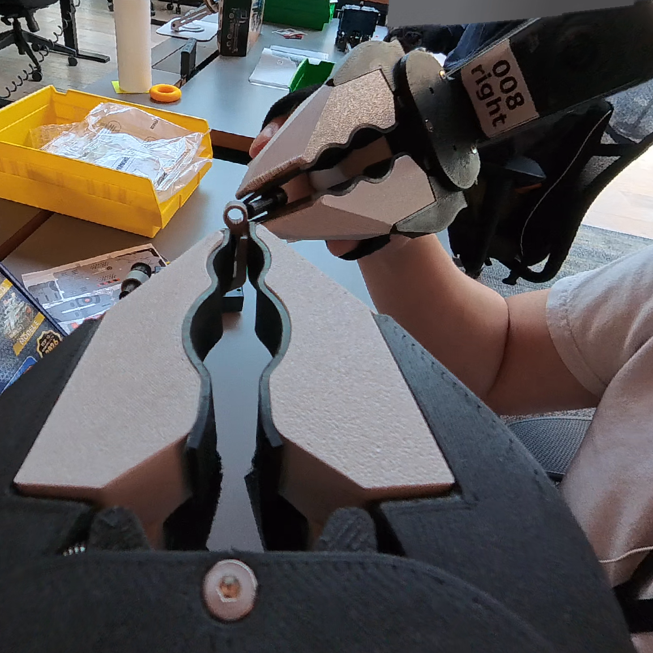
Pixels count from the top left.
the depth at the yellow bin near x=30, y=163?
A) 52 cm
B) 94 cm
A) 52 cm
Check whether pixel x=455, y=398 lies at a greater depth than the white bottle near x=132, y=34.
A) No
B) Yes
A) No
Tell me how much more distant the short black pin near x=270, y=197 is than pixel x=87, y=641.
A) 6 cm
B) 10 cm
B) 10 cm
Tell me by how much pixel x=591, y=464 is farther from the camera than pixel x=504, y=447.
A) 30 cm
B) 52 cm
A) 30 cm
